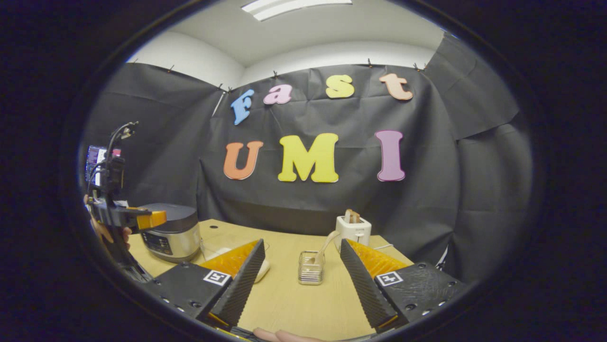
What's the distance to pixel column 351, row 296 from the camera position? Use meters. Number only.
0.29
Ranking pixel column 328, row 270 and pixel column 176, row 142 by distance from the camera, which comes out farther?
pixel column 176, row 142
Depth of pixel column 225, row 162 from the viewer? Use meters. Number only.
1.05
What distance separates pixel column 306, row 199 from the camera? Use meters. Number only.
0.84
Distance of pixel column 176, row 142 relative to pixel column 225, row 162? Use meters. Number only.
0.50
